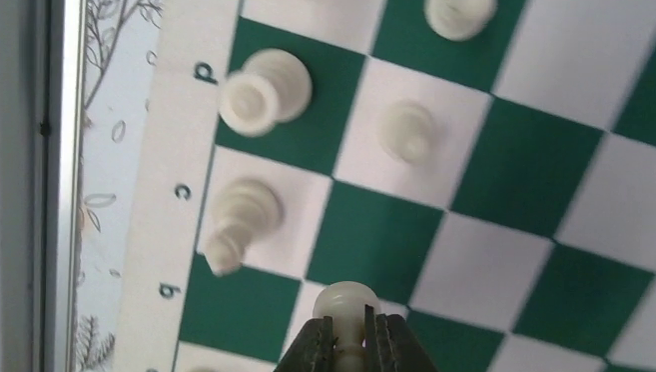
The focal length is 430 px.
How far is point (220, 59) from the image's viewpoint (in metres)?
0.121

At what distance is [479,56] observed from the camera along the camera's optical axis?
0.117m

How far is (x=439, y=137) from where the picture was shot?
0.409 ft

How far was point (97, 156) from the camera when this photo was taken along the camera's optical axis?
13.4 centimetres

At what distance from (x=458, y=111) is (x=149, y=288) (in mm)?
116

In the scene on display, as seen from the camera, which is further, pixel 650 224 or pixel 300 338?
pixel 650 224

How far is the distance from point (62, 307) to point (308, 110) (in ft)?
0.387

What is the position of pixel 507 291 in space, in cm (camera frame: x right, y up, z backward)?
(6.0, -3.5, -14.1)

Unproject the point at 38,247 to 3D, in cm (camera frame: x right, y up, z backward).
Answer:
(-10.6, -2.3, -16.1)

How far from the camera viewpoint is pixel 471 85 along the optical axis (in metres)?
0.119

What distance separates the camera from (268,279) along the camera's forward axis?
14.4 cm

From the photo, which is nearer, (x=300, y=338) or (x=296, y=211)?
(x=300, y=338)

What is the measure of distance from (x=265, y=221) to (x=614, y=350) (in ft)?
0.429

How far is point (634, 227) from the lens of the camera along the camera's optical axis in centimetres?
13.0

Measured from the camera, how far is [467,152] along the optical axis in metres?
0.126

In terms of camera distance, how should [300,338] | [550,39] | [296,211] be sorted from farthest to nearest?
1. [296,211]
2. [550,39]
3. [300,338]

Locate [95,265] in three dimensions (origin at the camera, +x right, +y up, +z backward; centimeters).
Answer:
(-7.8, -2.7, -14.6)

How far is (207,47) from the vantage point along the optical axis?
0.394 feet

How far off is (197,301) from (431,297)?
0.262ft

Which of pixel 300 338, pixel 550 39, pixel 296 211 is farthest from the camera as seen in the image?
pixel 296 211

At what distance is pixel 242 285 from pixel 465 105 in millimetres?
92

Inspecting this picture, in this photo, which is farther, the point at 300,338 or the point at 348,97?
the point at 348,97

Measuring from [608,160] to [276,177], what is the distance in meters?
0.100
